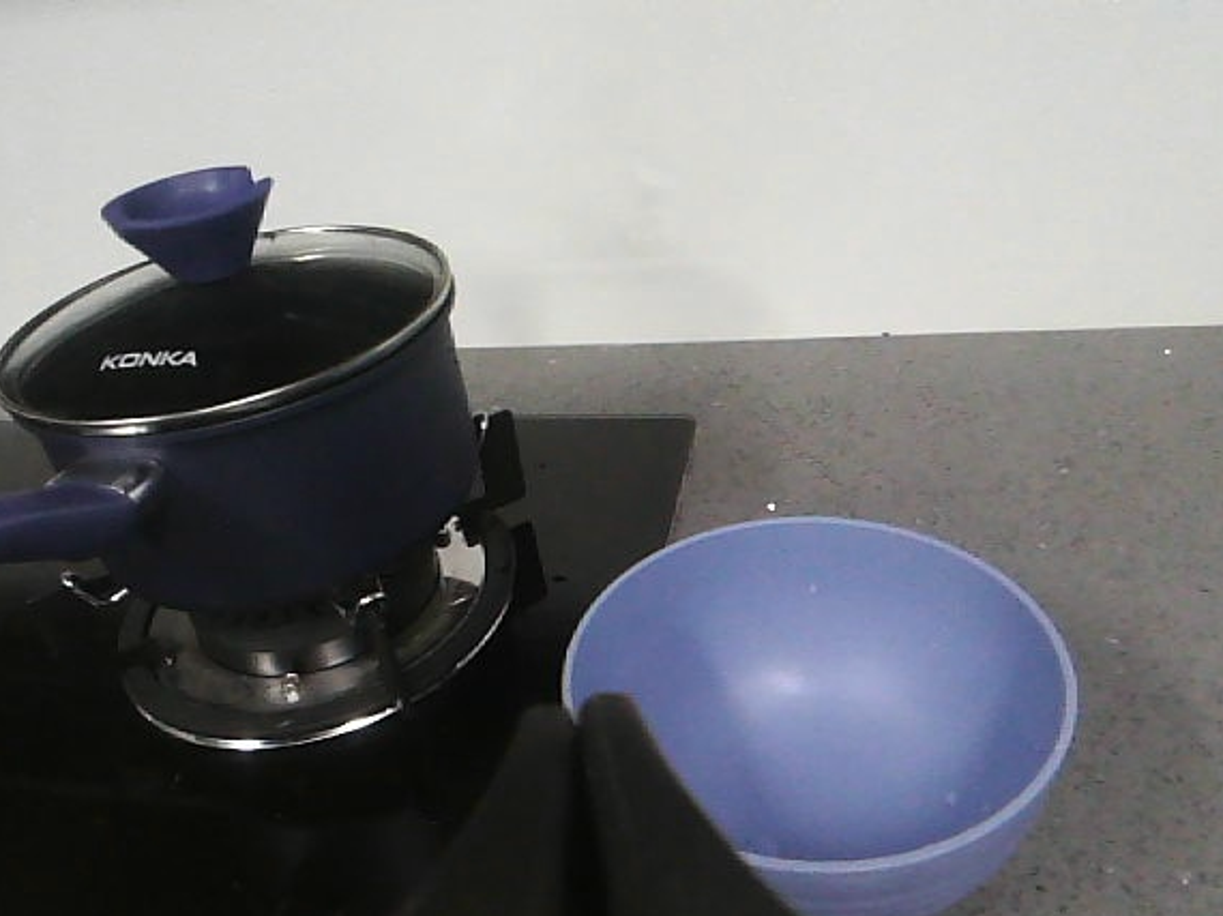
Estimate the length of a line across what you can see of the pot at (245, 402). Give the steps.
Actual span ≈ 16.8 cm
Edge pixels: (168, 181), (184, 607)
Span in the image = √((184 − 168)² + (607 − 181)²) = 426 px
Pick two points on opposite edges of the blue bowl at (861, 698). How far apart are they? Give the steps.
Actual span ≈ 14.6 cm
Edge pixels: (679, 543), (1016, 845)
Span in the image = √((1016 − 679)² + (845 − 543)²) = 453 px
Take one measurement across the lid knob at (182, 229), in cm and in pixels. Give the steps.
Actual span ≈ 4.9 cm
Edge pixels: (129, 242), (263, 212)
Span in the image = √((263 − 129)² + (242 − 212)²) = 137 px
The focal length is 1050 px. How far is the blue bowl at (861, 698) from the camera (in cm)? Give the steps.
Distance = focal length × actual span ÷ span in the image = 1050 × 14.6 ÷ 453 = 33.8 cm
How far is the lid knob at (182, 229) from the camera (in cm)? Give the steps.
Distance = focal length × actual span ÷ span in the image = 1050 × 4.9 ÷ 137 = 37.6 cm
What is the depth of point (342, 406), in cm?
35.9
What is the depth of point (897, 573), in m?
0.37
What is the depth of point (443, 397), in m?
0.41
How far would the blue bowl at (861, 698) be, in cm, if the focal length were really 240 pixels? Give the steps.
Distance = focal length × actual span ÷ span in the image = 240 × 14.6 ÷ 453 = 7.7 cm
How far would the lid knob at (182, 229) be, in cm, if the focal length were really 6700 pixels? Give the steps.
Distance = focal length × actual span ÷ span in the image = 6700 × 4.9 ÷ 137 = 239.6 cm
